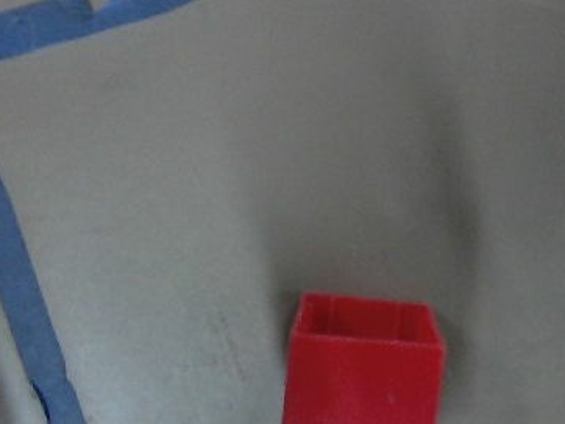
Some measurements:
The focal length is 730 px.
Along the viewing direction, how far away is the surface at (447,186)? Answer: 16.7 cm
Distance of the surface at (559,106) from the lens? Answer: 16.3 cm
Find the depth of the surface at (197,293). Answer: 17.7 cm
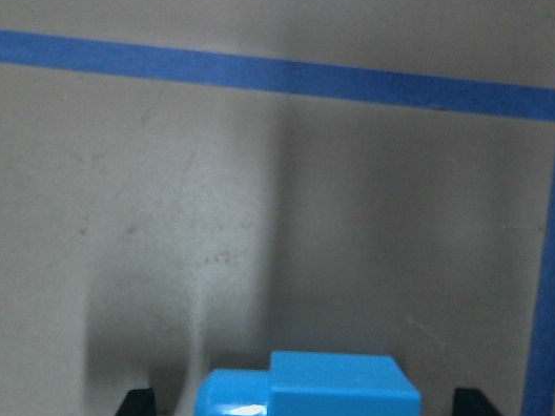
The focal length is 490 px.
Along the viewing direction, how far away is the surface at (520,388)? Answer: 15.3 cm
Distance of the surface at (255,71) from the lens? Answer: 14.9 cm
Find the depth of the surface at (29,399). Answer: 15.0 cm
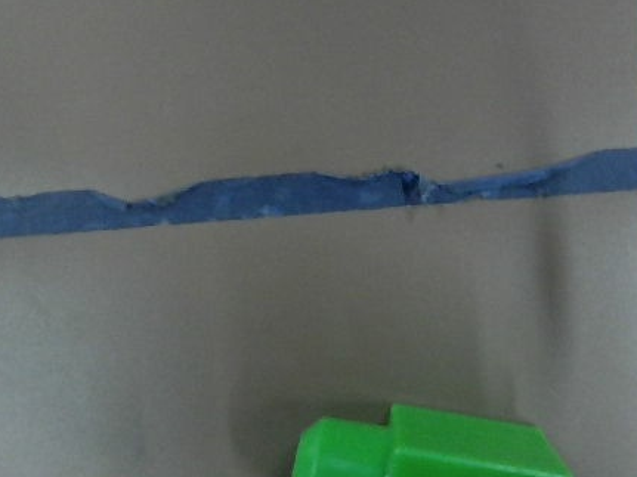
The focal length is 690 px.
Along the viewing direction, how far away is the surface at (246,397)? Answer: 17.3 cm
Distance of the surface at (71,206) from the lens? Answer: 17.2 cm
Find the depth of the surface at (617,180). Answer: 16.2 cm
